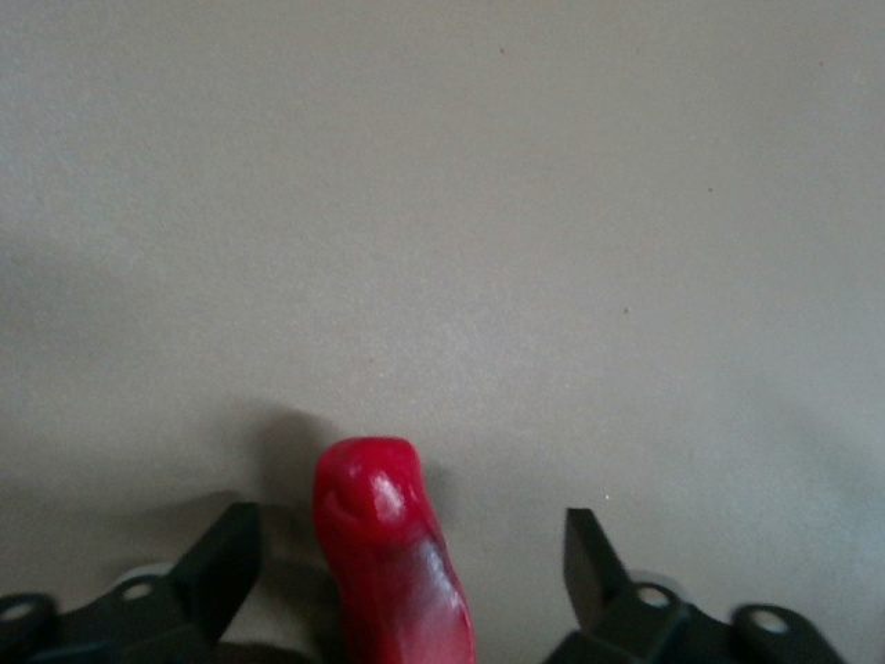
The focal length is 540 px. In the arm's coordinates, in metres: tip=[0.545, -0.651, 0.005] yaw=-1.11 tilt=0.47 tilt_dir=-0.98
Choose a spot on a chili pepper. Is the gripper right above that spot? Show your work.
Chili pepper: pixel (404, 605)
Going straight down, the gripper lands at: (413, 540)
Error right in the picture: about -0.015 m
Error up in the picture: about -0.001 m
Picture right, in the arm's axes = (cos(yaw), sin(yaw)) = (cos(-1.11), sin(-1.11)) = (0.445, -0.896)
Picture up, in the arm's axes = (-sin(yaw), cos(yaw)) = (0.896, 0.445)
Move = error right * picture right + error up * picture up = -0.015 * (0.445, -0.896) + (-0.001) * (0.896, 0.445) = (-0.008, 0.013) m
Goal = tip + move = (0.545, -0.651) + (-0.008, 0.013) = (0.537, -0.638) m
Distance to move = sqrt((-0.008)^2 + 0.013^2) = 0.015 m
Lined up (within 0.02 m)? 0.015 < 0.02, so yes
